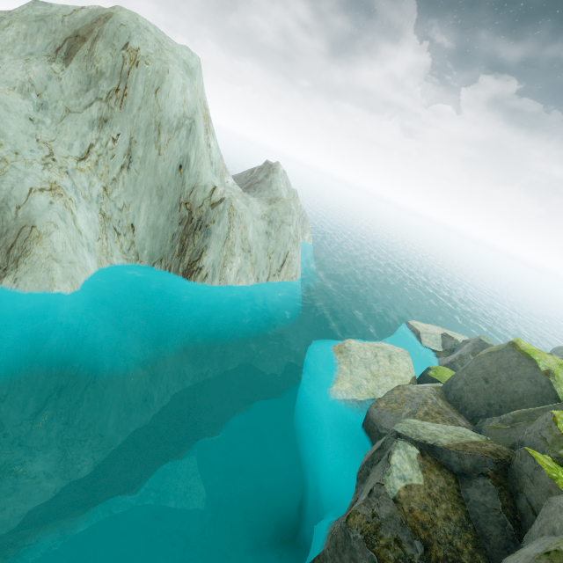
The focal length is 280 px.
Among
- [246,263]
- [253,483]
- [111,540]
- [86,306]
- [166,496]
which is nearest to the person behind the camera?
[111,540]

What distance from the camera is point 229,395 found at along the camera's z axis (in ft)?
72.2

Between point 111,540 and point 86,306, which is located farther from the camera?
point 86,306

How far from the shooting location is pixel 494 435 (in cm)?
1076

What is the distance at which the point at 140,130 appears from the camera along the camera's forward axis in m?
17.4

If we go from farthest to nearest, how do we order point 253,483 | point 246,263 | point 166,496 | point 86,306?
point 246,263 > point 86,306 > point 253,483 > point 166,496

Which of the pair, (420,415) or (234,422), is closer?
(420,415)

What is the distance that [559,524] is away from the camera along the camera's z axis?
5562 mm

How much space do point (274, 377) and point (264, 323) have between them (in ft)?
16.5

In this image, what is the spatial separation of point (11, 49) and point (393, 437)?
85.7ft

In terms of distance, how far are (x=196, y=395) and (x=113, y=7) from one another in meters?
25.1

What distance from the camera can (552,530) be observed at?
5660 mm

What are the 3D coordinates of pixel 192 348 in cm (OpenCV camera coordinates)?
(-663, 500, 2091)

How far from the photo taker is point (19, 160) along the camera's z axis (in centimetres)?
1412

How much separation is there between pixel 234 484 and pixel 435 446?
31.1ft

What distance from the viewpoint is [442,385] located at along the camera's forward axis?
52.4 ft

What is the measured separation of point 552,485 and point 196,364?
1945 centimetres

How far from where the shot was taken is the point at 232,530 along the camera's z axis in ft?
38.9

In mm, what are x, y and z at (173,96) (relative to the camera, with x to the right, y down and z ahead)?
(-6777, -11645, 17703)

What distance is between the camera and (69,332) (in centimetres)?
1511

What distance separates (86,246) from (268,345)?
15929mm

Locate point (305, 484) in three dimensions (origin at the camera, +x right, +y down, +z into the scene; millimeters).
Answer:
(1239, 10383, 14414)

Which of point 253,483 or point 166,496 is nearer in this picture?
point 166,496
